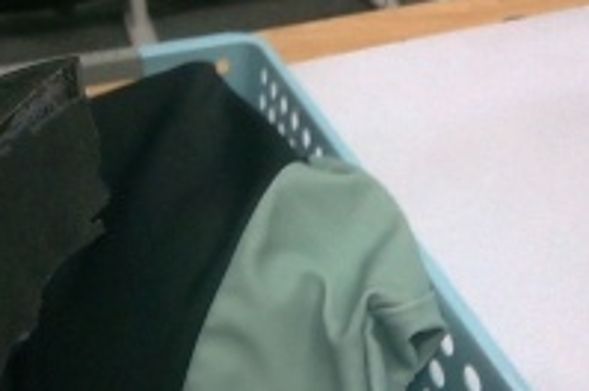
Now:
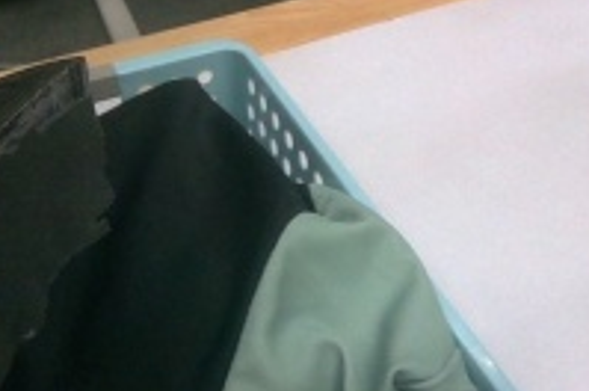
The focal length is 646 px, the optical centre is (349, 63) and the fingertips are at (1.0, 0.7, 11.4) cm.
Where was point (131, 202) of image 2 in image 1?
[142, 156]
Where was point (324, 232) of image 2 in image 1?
[315, 179]
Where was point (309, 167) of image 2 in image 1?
[311, 143]
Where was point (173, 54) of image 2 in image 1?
[193, 43]
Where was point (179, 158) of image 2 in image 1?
[190, 120]
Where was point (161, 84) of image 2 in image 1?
[179, 65]
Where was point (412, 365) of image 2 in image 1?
[386, 291]
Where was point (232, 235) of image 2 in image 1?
[232, 180]
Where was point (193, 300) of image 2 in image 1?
[192, 230]
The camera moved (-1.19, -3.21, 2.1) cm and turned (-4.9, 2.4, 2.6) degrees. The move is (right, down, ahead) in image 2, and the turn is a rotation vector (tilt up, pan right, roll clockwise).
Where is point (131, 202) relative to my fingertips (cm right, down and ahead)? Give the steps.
In image 1: (142, 156)
Lens distortion: small
With the camera's turn undone = (142, 156) rotated by (4.9, -2.4, -2.6) degrees = (117, 111)
Disparity in y = 111 − 202 = -91 px
Pixels from centre = 111 − 63 = 48 px
Depth = (focal length × move down − pixels from centre × move ahead) ÷ disparity = (646 × (-3.21) − 48 × 2.1) ÷ (-91) = (-2073.66 − 100.8) ÷ (-91) = -2174.46 ÷ (-91) = 23.9 cm
Right of the camera = (x − centre x) × depth ÷ focal length = (131 − 349) × 23.9 ÷ 646 = -8.1 cm
Down from the camera = (y − centre y) × depth ÷ focal length = (202 − 63) × 23.9 ÷ 646 = 5.1 cm
From the fingertips = (right, down, depth) − fingertips = (-8.1, 5.1, 23.9) − (1.0, 0.7, 11.4) = (-9.1, 4.4, 12.5) cm
Is that point where the fingertips would close? no
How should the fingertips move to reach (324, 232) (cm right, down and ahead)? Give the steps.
In image 1: (315, 179)
Lens distortion: small
With the camera's turn undone = (315, 179) rotated by (4.9, -2.4, -2.6) degrees = (292, 125)
Disparity in y = 125 − 232 = -107 px
Pixels from centre = 125 − 63 = 62 px
Depth = (focal length × move down − pixels from centre × move ahead) ÷ disparity = (646 × (-3.21) − 62 × 2.1) ÷ (-107) = (-2073.66 − 130.2) ÷ (-107) = -2203.86 ÷ (-107) = 20.6 cm
Right of the camera = (x − centre x) × depth ÷ focal length = (324 − 349) × 20.6 ÷ 646 = -0.8 cm
Down from the camera = (y − centre y) × depth ÷ focal length = (232 − 63) × 20.6 ÷ 646 = 5.4 cm
From the fingertips = (right, down, depth) − fingertips = (-0.8, 5.4, 20.6) − (1.0, 0.7, 11.4) = (-1.8, 4.7, 9.2) cm
Is that point where the fingertips would close? no
